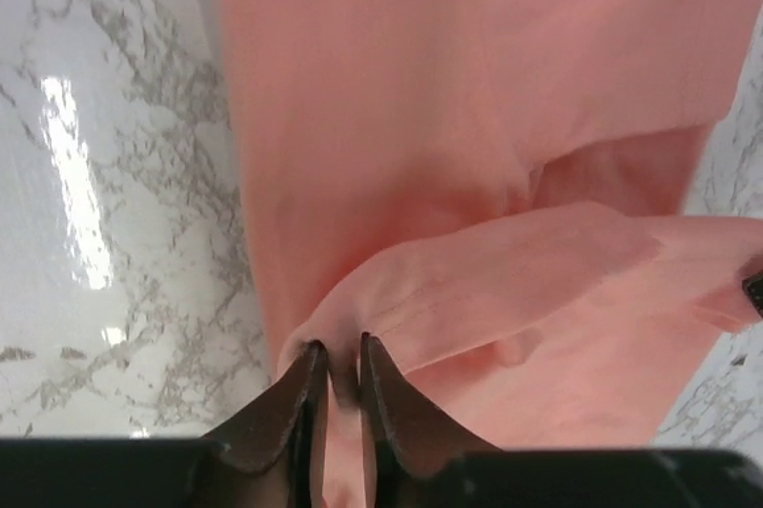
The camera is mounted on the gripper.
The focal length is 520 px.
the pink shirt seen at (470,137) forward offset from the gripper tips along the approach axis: 3.1 inches
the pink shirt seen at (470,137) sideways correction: right by 1.8 inches
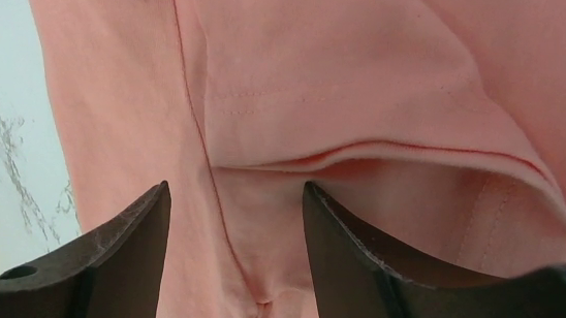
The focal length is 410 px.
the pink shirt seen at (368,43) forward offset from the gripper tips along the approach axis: 0.9 inches
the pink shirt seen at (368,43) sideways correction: right by 1.7 inches
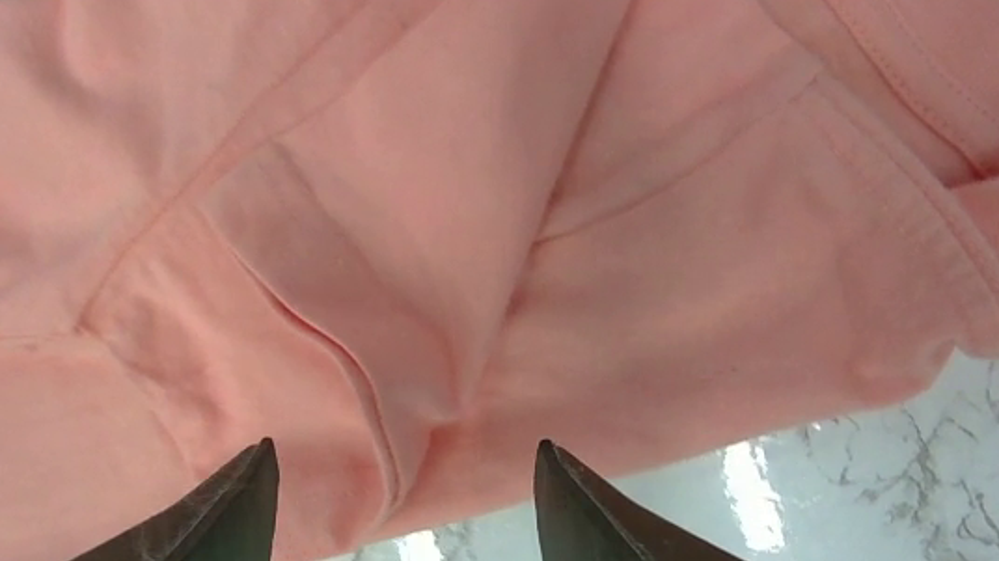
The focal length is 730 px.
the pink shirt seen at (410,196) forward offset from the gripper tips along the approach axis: 3.5 inches
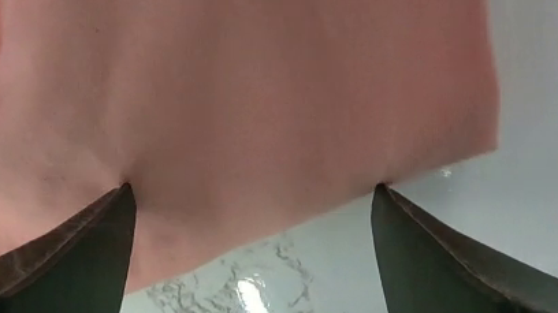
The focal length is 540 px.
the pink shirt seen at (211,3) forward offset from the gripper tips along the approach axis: 1.2 inches
